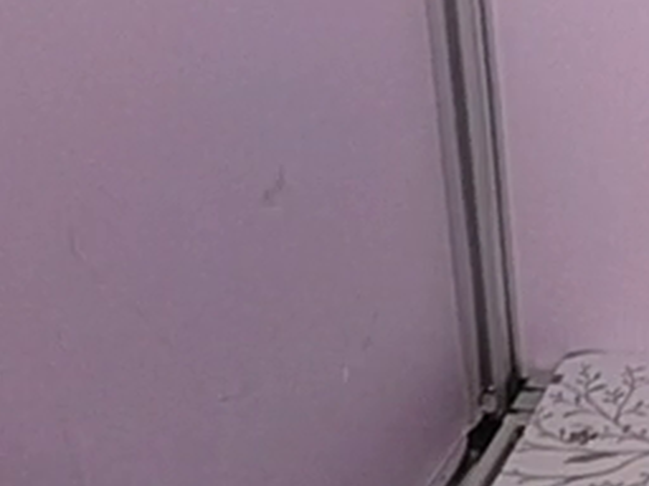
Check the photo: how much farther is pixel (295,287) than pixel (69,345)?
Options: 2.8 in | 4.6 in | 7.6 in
4.6 in
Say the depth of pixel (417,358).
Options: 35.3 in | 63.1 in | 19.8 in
19.8 in
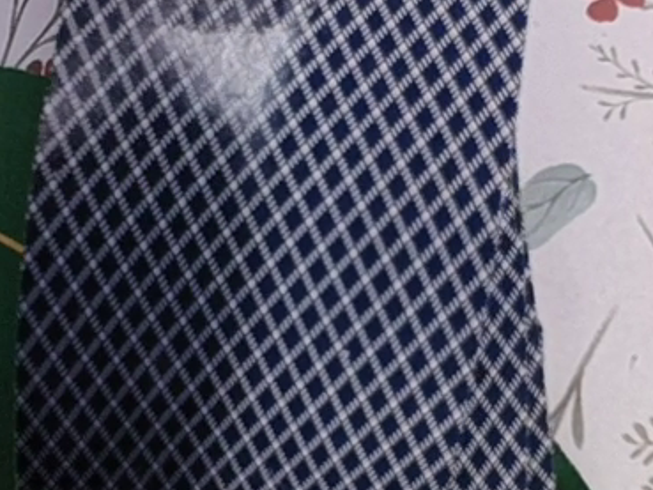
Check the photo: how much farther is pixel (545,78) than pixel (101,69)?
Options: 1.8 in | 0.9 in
1.8 in
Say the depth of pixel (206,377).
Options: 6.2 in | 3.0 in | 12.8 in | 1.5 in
3.0 in
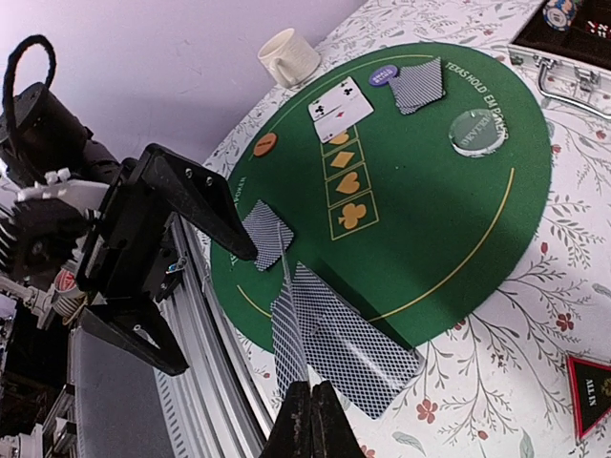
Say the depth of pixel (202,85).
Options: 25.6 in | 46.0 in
25.6 in
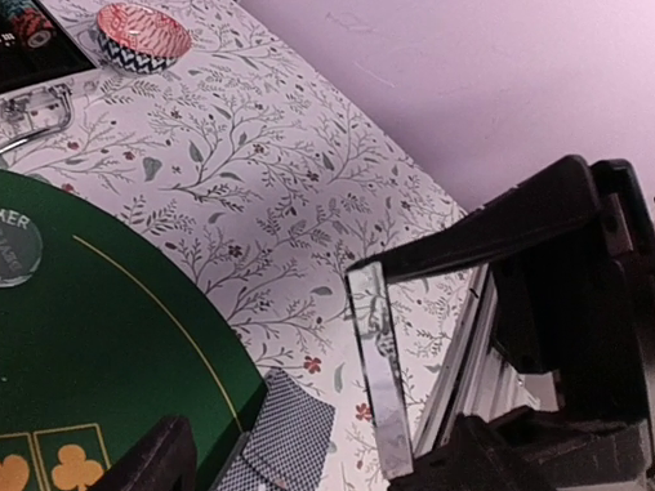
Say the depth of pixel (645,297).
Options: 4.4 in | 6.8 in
4.4 in
